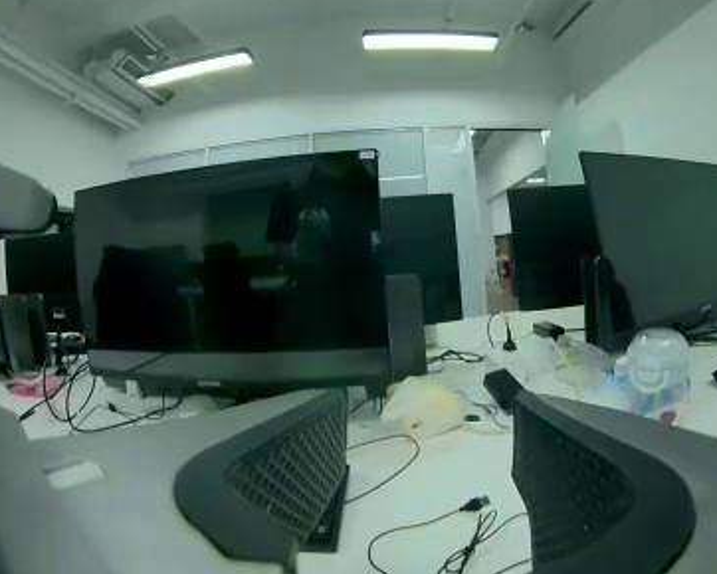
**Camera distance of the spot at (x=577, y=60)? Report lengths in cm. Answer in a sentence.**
The camera is separated from the spot at (x=577, y=60) by 209 cm.

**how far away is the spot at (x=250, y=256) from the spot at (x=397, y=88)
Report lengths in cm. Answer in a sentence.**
The distance separating the spot at (x=397, y=88) and the spot at (x=250, y=256) is roughly 307 cm.

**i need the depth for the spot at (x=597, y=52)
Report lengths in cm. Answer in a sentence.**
The range from the camera to the spot at (x=597, y=52) is 176 cm.

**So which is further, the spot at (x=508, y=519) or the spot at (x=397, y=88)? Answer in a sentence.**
Of the spot at (x=508, y=519) and the spot at (x=397, y=88), the camera is farther from the spot at (x=397, y=88).

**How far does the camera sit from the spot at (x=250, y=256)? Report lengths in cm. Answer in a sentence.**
The depth of the spot at (x=250, y=256) is 46 cm.

